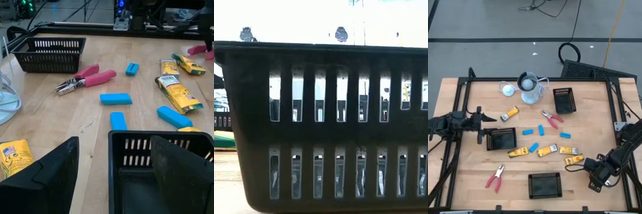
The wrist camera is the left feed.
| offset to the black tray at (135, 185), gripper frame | right by 4cm / down by 11cm / forward by 9cm |
